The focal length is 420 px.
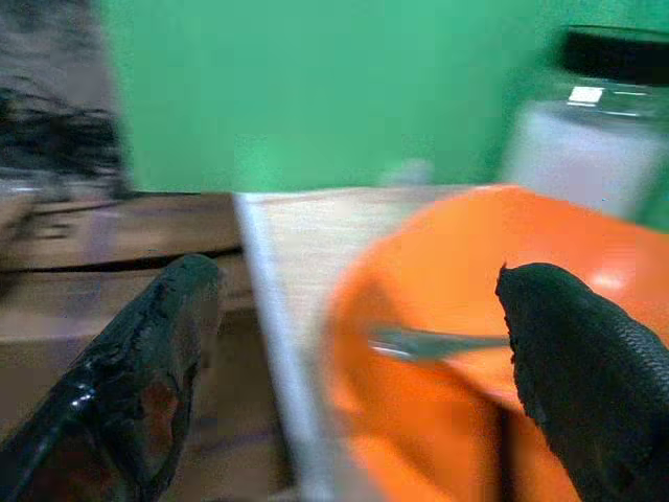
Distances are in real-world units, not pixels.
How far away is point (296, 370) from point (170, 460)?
153 mm

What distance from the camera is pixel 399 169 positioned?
1.259 ft

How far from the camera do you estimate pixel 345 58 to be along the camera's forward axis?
33.1 centimetres

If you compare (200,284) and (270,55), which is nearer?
(200,284)

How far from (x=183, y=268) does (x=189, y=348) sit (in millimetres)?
16

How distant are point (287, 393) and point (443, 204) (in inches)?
5.31

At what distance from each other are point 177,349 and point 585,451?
0.071m

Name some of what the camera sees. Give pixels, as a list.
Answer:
- bowl (469, 303)
- metal fork (429, 340)

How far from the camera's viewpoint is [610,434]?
0.208 feet

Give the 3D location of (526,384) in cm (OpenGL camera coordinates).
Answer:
(4.0, -2.9, -8.8)

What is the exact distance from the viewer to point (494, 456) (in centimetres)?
17.6

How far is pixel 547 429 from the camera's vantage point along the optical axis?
8.1cm

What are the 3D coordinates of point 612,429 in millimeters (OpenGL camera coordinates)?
(42, -27, -63)

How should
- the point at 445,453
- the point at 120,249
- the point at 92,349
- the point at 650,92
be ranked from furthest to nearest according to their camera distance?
the point at 120,249
the point at 650,92
the point at 445,453
the point at 92,349

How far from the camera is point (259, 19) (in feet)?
1.023

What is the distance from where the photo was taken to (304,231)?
33.2cm

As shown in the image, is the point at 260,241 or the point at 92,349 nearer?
the point at 92,349

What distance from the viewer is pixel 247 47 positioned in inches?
12.62
